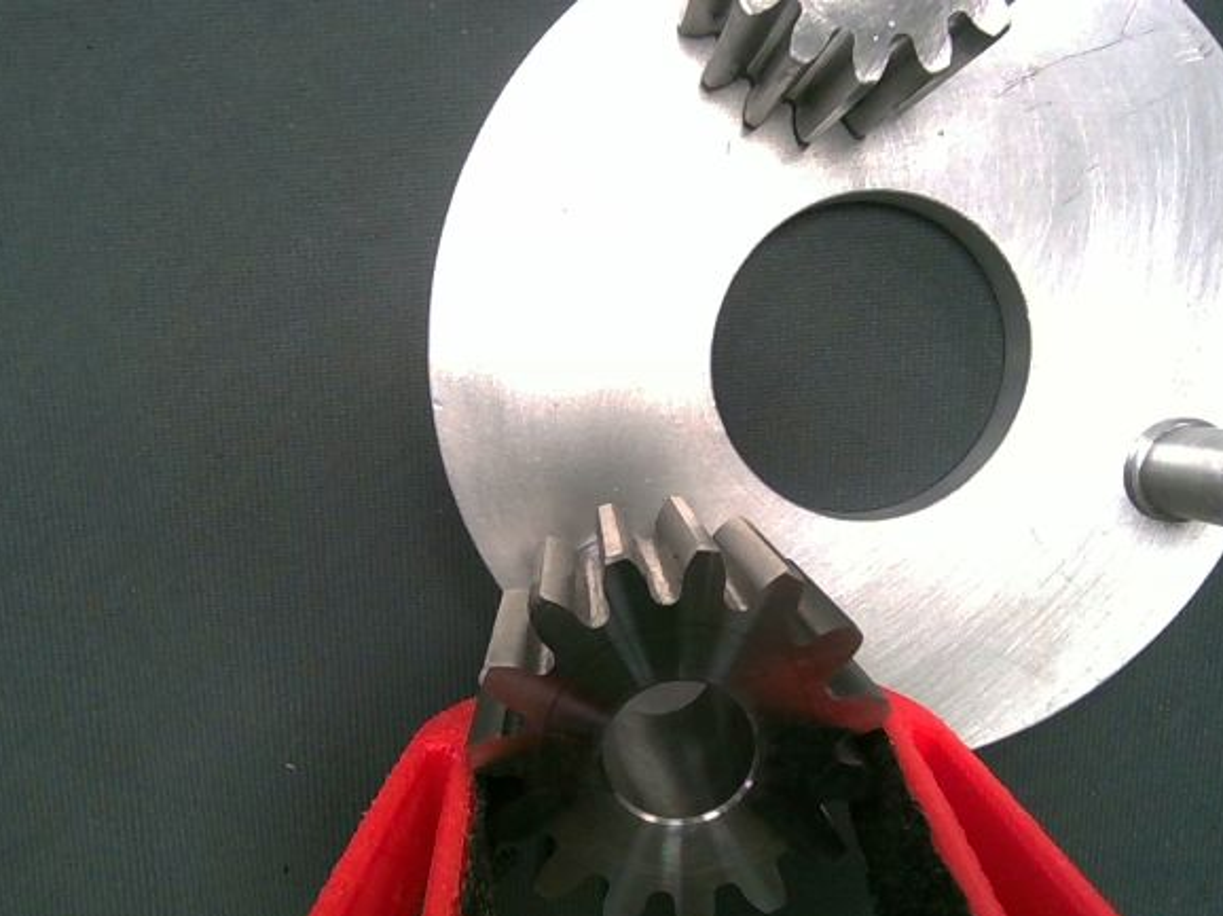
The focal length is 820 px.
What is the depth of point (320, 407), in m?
0.129
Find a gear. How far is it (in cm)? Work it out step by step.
Position in the image: (676, 771)
Endpoints: (485, 662), (862, 780)
Size in pixels = √((862 − 485)² + (780 − 662)²) = 395 px
True size ≈ 3.9 cm
Depth = focal length × true size ÷ size in pixels = 820 × 3.9 ÷ 395 = 8.1 cm
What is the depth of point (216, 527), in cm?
13.2
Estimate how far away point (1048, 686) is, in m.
0.138
